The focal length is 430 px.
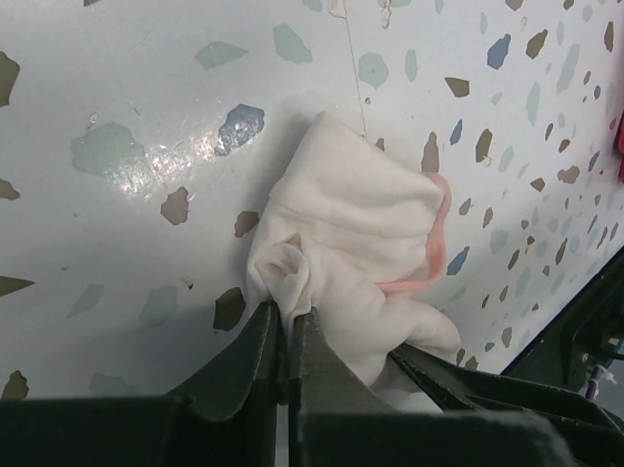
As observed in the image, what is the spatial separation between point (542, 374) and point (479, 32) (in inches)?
11.40

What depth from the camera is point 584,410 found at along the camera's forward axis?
0.161 m

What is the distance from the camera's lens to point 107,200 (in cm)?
11.5

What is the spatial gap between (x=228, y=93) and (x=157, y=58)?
22 millimetres

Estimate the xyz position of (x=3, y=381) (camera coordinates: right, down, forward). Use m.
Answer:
(-0.081, 0.039, 0.112)

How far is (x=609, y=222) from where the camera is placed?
0.350m

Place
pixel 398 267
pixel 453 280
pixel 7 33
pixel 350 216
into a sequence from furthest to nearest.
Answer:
pixel 453 280 > pixel 398 267 > pixel 350 216 > pixel 7 33

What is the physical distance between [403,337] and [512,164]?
0.419ft

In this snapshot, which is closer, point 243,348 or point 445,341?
point 243,348

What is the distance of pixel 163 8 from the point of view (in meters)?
0.110

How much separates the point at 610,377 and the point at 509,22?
43.5cm

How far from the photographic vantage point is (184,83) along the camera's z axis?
118 mm

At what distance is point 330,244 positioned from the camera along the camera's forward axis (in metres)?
0.150

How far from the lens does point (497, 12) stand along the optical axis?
7.43 inches

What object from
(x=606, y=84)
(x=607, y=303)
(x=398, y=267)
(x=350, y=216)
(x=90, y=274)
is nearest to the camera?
(x=90, y=274)

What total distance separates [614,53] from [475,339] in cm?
19.7

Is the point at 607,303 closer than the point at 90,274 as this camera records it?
No

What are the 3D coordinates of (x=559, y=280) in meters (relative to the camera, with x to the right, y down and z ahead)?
(0.186, 0.035, 0.322)

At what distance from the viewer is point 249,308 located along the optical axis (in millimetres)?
150

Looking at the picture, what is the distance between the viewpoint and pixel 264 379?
3.31 inches

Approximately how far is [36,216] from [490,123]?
7.56 inches

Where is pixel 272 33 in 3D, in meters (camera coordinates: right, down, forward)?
(-0.012, -0.059, 0.129)

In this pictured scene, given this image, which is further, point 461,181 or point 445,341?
point 461,181
